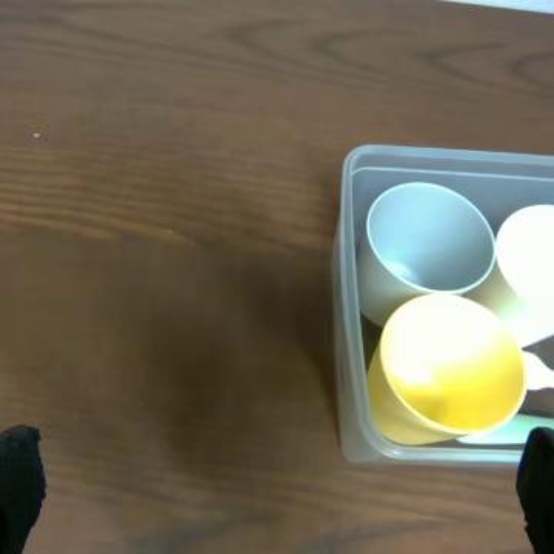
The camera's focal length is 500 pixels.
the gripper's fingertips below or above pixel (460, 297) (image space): below
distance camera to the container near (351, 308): 25.3 centimetres
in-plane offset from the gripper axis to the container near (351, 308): right: 4.0 centimetres and down: 5.3 centimetres
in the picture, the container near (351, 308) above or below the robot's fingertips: above
